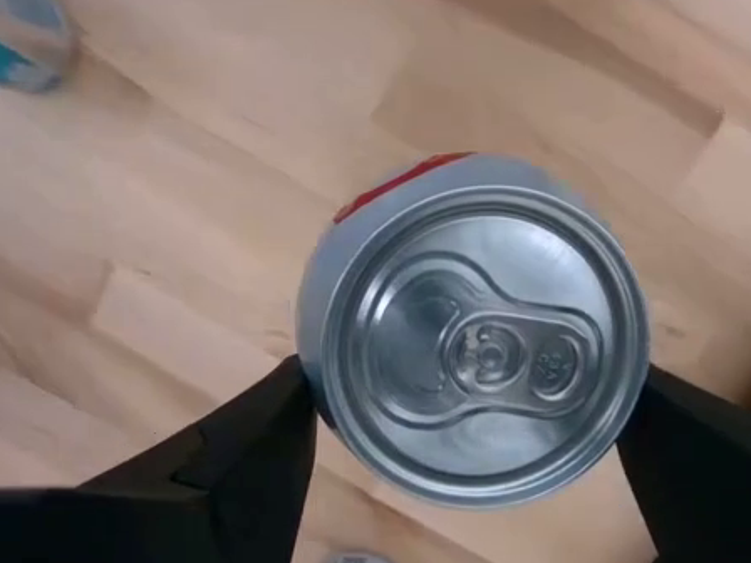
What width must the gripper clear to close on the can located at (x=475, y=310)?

2.2 in

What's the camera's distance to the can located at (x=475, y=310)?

3.4 in

